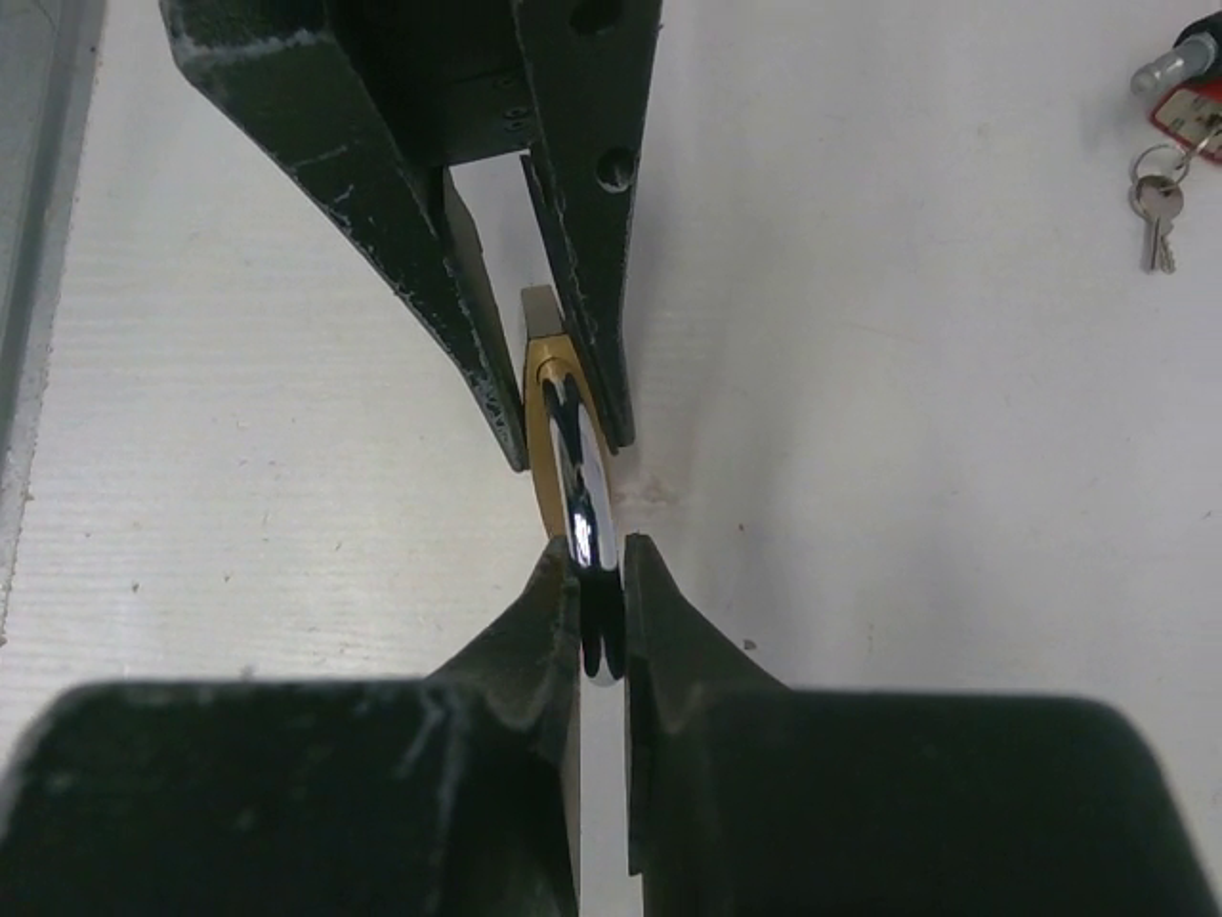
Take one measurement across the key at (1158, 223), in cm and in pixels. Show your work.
Physical size ≈ 3.2 cm
Edges: (1158, 174), (1158, 270)
Size in the image = 270 − 174 = 96 px
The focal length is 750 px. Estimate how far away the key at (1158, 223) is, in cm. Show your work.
Depth = focal length × physical size ÷ size in the image = 750 × 3.2 ÷ 96 = 25.0 cm
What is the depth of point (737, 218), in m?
0.242
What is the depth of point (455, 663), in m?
0.085
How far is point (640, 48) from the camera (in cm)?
11.3
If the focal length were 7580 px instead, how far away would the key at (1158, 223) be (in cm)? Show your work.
Depth = focal length × physical size ÷ size in the image = 7580 × 3.2 ÷ 96 = 252.7 cm
